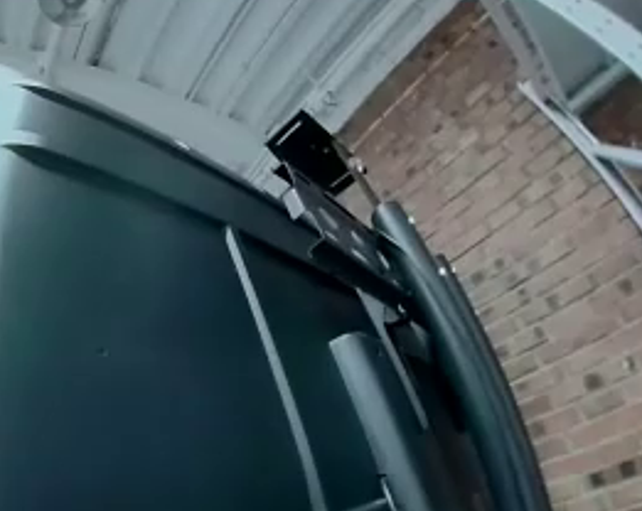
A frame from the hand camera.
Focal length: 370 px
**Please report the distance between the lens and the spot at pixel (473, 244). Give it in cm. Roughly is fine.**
124

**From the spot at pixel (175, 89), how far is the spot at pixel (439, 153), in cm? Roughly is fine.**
116

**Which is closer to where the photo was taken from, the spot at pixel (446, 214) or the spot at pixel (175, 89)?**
spot at pixel (446, 214)

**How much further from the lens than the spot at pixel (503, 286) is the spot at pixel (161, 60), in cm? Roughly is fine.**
42

